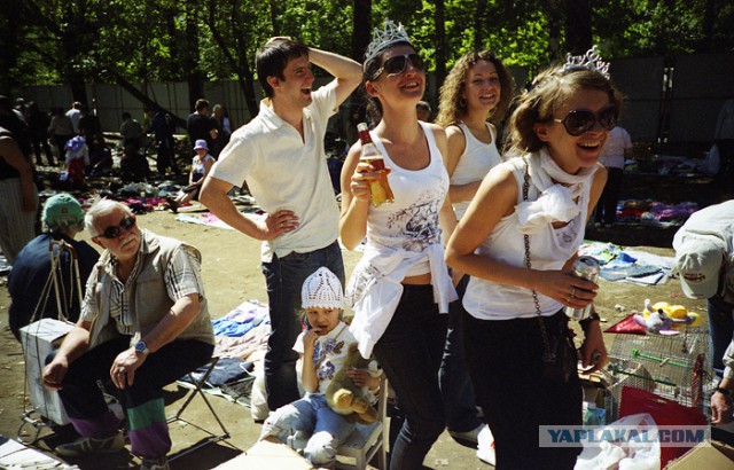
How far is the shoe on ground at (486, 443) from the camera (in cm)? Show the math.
Endpoints: (486, 424), (488, 464)
Real size ≈ 21.7 cm
Apparent size = √((488 − 486)² + (464 − 424)²) = 40 px
Focal length ≈ 630 px
Depth = focal length × real size / apparent size = 630 × 21.7 / 40 = 341.8 cm
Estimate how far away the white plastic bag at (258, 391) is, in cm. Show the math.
Endpoints: (256, 362), (262, 422)
Real size ≈ 37.5 cm
Apparent size = √((262 − 256)² + (422 − 362)²) = 60 px
Depth = focal length × real size / apparent size = 630 × 37.5 / 60 = 393.8 cm
